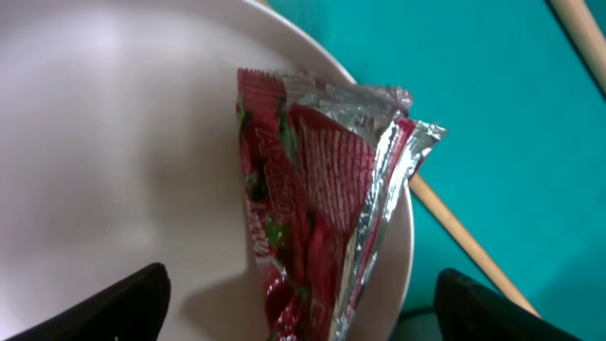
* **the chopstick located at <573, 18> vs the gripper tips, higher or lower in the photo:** Higher.
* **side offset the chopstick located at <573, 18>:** Right: 10 cm.
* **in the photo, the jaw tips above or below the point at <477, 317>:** Above.
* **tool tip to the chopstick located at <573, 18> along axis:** 6 cm.
